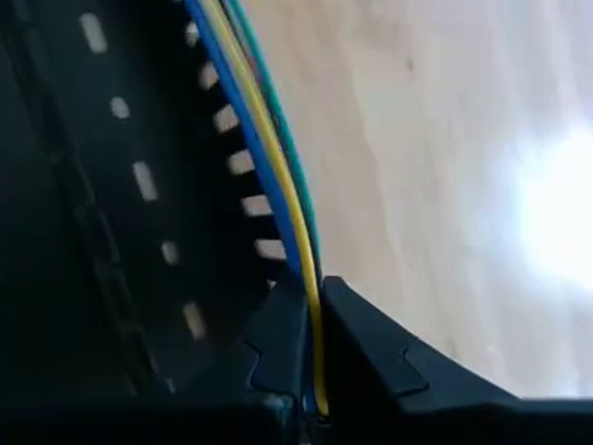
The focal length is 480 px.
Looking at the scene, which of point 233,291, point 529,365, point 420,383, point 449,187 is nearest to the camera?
point 420,383

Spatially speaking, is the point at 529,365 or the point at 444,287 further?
the point at 529,365

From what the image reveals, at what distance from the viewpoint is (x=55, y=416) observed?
0.03m

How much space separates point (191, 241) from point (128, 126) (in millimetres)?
43

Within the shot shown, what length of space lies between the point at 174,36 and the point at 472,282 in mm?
160

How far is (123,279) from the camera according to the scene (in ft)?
0.50

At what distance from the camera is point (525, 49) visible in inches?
9.21

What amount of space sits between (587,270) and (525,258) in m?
0.04

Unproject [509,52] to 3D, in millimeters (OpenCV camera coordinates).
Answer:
(99, -80, 230)

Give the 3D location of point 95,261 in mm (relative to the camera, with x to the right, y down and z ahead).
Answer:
(-63, 12, 148)

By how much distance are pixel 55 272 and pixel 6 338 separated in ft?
0.08

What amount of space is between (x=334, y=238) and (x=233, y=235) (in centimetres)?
4.3

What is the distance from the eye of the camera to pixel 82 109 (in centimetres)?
14.6

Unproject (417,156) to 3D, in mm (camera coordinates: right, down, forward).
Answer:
(51, -28, 206)

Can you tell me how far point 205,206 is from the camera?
0.532 feet

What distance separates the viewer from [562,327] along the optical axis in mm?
244

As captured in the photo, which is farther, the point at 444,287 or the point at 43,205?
the point at 444,287

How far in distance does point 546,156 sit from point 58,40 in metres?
0.22

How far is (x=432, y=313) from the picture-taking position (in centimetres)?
20.9

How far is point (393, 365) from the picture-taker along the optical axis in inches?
2.63

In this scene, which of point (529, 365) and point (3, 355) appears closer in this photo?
point (3, 355)

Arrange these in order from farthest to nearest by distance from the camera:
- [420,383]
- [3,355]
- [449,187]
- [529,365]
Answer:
[529,365] → [449,187] → [3,355] → [420,383]

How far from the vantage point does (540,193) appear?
9.36 inches
